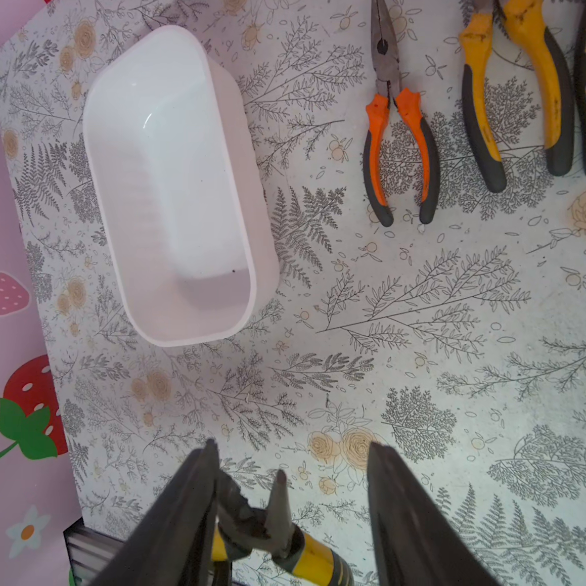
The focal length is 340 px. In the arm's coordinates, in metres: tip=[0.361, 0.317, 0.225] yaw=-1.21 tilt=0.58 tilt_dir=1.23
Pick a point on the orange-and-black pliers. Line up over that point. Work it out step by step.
Orange-and-black pliers: pixel (385, 56)
Where the gripper would land: (404, 316)
Error right in the image ≈ -0.018 m
Error up in the image ≈ 0.187 m
Image right, in the arm's axes = (cos(yaw), sin(yaw)) = (cos(-1.21), sin(-1.21)) = (0.353, -0.936)
Image up, in the arm's axes = (-sin(yaw), cos(yaw)) = (0.936, 0.353)
Move = error right · image right + error up · image up = -0.018 · (0.353, -0.936) + 0.187 · (0.936, 0.353) = (0.169, 0.083) m
Target = tip + move = (0.361, 0.317) + (0.169, 0.083) = (0.530, 0.400) m
Distance to move = √(0.169² + 0.083²) = 0.188 m
Lined up already (within 0.02 m)? 0.188 ≥ 0.02, so no
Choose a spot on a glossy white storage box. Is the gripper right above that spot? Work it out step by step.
Glossy white storage box: pixel (166, 125)
Where the gripper would land: (404, 316)
Error right in the image ≈ -0.259 m
Error up in the image ≈ 0.176 m
Image right, in the arm's axes = (cos(yaw), sin(yaw)) = (cos(-1.21), sin(-1.21)) = (0.353, -0.936)
Image up, in the arm's axes = (-sin(yaw), cos(yaw)) = (0.936, 0.353)
Move = error right · image right + error up · image up = -0.259 · (0.353, -0.936) + 0.176 · (0.936, 0.353) = (0.073, 0.305) m
Target = tip + move = (0.361, 0.317) + (0.073, 0.305) = (0.434, 0.622) m
Distance to move = √(0.073² + 0.305²) = 0.314 m
Lined up (within 0.02 m)? 0.314 ≥ 0.02, so no
